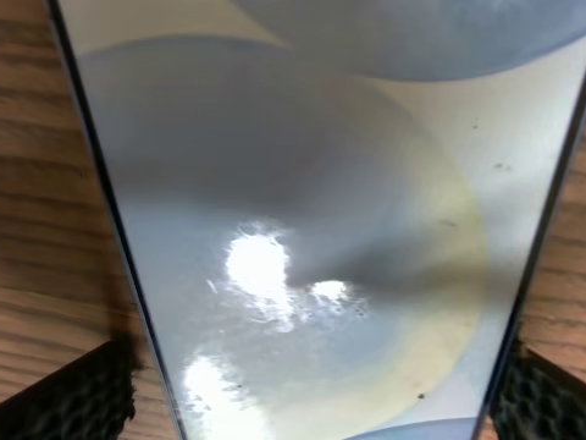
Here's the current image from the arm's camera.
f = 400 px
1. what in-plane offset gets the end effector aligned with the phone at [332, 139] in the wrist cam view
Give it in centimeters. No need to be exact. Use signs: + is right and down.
(+1, -5)
